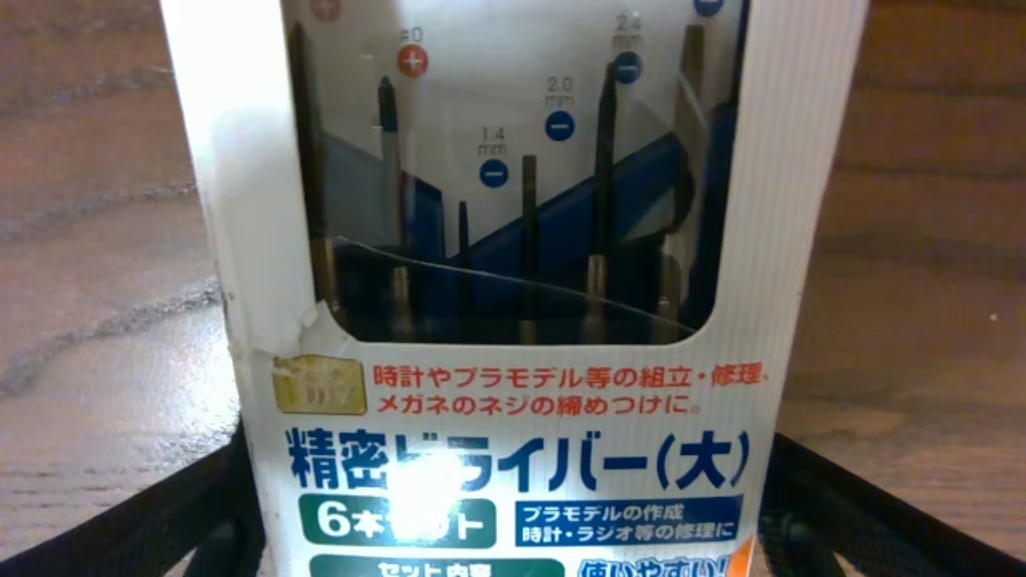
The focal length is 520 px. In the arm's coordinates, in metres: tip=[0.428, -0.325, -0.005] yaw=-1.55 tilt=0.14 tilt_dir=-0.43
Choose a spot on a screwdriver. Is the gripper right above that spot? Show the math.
Screwdriver: at (593, 337)
Where the gripper would land: (507, 477)
Offset right in the picture ≈ 0.010 m
Offset up in the picture ≈ 0.036 m
Picture right, in the arm's axes = (cos(yaw), sin(yaw)) = (cos(-1.55), sin(-1.55)) = (0.021, -1.000)
Picture up, in the arm's axes = (-sin(yaw), cos(yaw)) = (1.000, 0.021)
Move = offset right × picture right + offset up × picture up = 0.010 × (0.021, -1.000) + 0.036 × (1.000, 0.021) = (0.036, -0.009) m
Goal = tip + move = (0.428, -0.325) + (0.036, -0.009) = (0.464, -0.334) m
Length of the move = √(0.036² + (-0.009)²) = 0.037 m
Lined up (within 0.02 m)? 0.037 ≥ 0.02, so no
